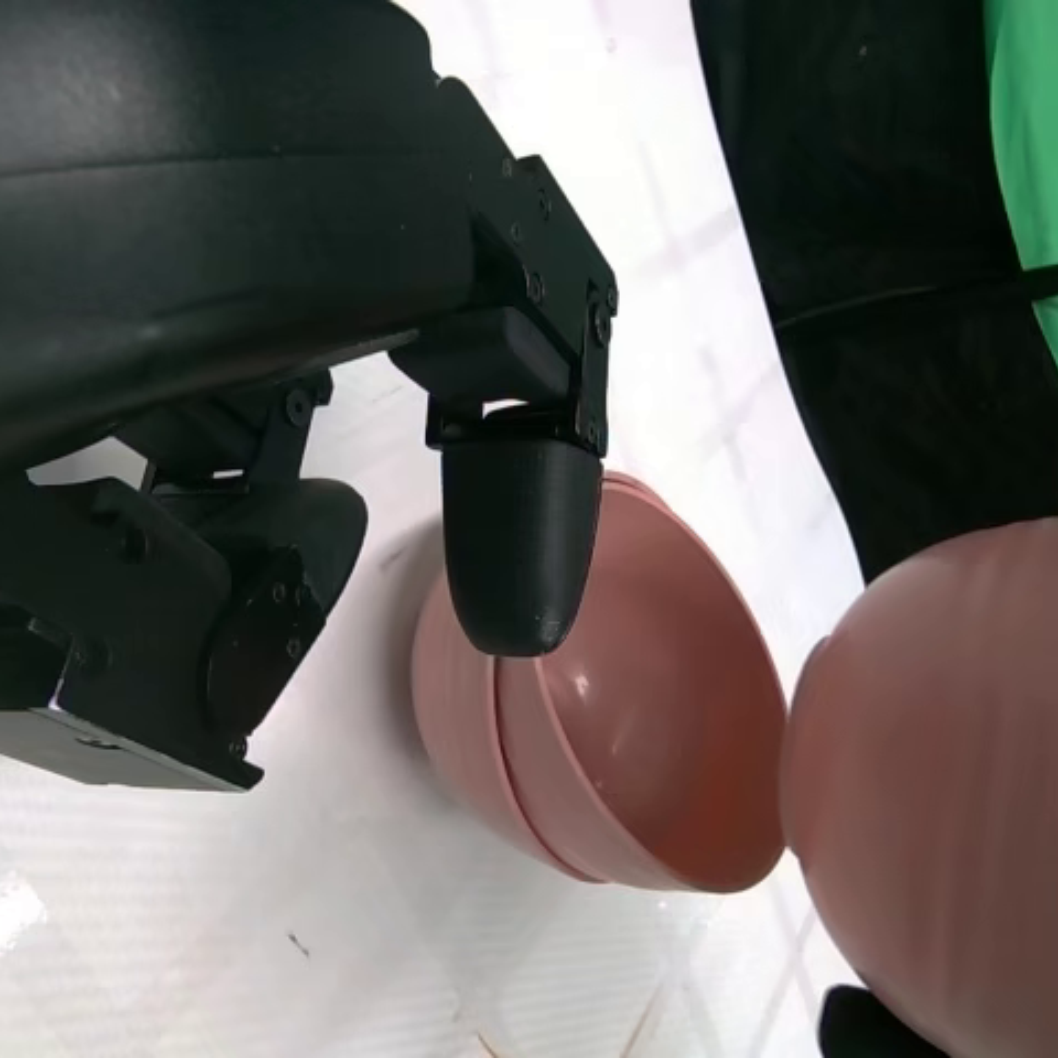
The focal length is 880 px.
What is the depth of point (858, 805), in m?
0.17
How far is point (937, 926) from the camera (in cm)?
15.2
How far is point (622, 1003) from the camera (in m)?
0.35
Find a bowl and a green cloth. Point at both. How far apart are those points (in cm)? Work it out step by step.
Bowl: at (642, 732), depth ≈ 30.7 cm
Green cloth: at (1043, 137), depth ≈ 66.4 cm
Gap in the image plane ≈ 52.6 cm
Depth gap = 66.4 - 30.7 = 35.7 cm
Total distance = √(gap in the image plane² + depth gap²) = √(52.6² + 35.7²) = 63.6 cm
